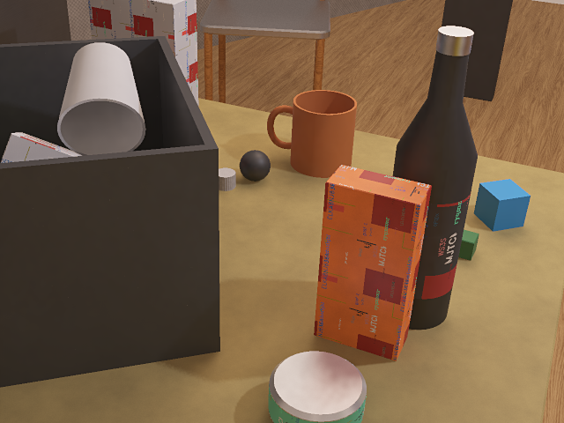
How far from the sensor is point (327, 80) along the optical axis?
333.1 centimetres

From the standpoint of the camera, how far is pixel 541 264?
86.9cm

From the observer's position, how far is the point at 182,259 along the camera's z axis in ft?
2.141

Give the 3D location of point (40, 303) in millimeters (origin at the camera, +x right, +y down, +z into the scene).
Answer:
(-208, 79, 635)

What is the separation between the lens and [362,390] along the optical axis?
63.4 centimetres

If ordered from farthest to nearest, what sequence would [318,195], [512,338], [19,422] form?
[318,195] > [512,338] > [19,422]

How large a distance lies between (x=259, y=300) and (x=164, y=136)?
0.795 feet

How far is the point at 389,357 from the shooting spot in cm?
71.8

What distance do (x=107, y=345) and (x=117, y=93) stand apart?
0.791ft

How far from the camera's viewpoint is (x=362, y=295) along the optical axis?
2.283ft

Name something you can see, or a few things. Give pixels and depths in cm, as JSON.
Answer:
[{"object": "cup", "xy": [100, 118], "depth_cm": 79.3}, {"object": "cube", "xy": [501, 204], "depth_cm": 91.0}]

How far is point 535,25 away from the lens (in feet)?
13.743

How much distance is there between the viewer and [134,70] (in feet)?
2.798

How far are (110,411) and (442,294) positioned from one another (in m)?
0.340

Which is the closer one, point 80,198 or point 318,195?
point 80,198

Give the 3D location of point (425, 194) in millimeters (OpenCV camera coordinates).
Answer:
(125, -15, 642)

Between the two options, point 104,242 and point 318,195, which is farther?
point 318,195

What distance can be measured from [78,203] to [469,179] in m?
0.349
